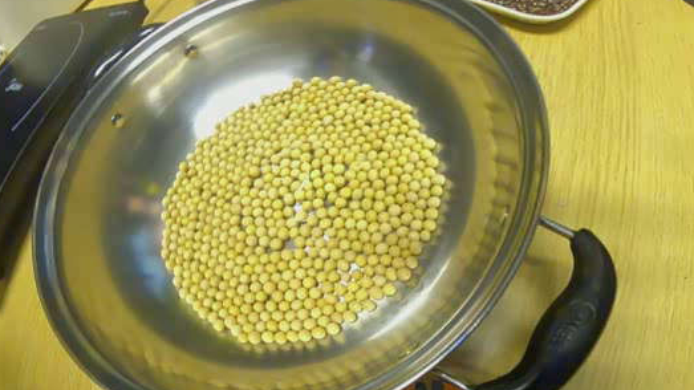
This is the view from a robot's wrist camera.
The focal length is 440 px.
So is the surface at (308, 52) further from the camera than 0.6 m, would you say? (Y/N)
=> N
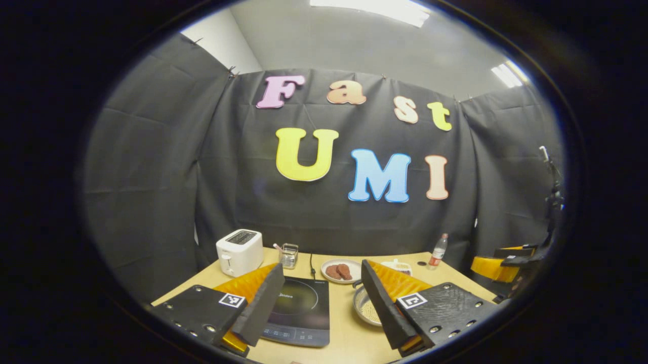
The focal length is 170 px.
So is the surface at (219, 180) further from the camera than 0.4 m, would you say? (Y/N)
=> Y
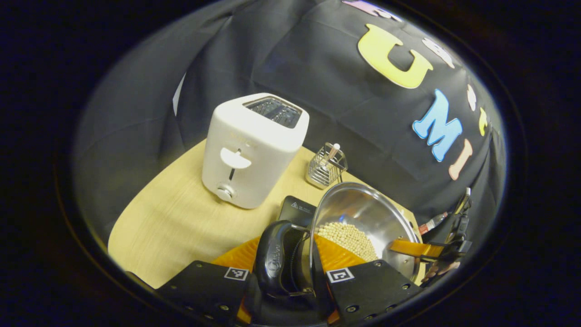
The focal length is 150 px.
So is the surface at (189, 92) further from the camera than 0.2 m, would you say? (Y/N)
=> Y
